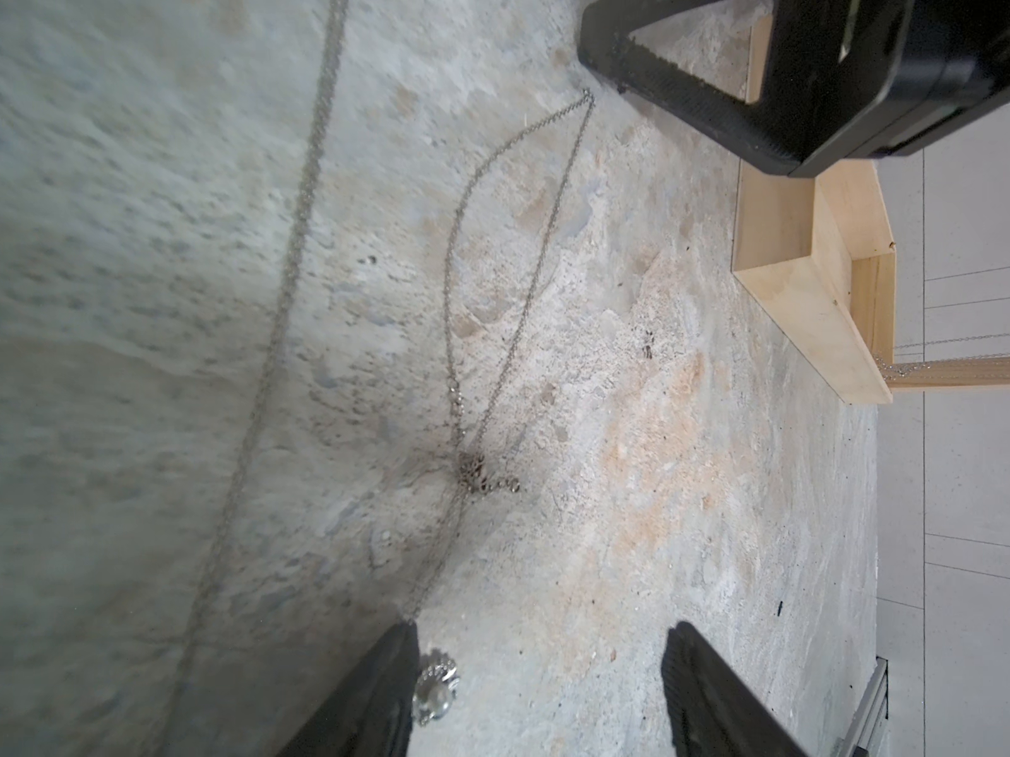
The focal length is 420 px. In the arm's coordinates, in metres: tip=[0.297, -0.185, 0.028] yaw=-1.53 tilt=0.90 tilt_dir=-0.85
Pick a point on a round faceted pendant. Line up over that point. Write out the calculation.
Round faceted pendant: at (433, 684)
Where the gripper would land: (476, 603)
Offset right in the picture ~ -0.013 m
Offset up in the picture ~ -0.014 m
Picture right, in the arm's axes = (cos(yaw), sin(yaw)) = (cos(-1.53), sin(-1.53)) = (0.041, -0.999)
Picture up, in the arm's axes = (-sin(yaw), cos(yaw)) = (0.999, 0.041)
Move = offset right * picture right + offset up * picture up = -0.013 * (0.041, -0.999) + (-0.014) * (0.999, 0.041) = (-0.015, 0.012) m
Target = tip + move = (0.297, -0.185) + (-0.015, 0.012) = (0.282, -0.173) m
Length of the move = sqrt((-0.015)**2 + 0.012**2) = 0.019 m
Lined up already (within 0.02 m)? 0.019 < 0.02, so yes
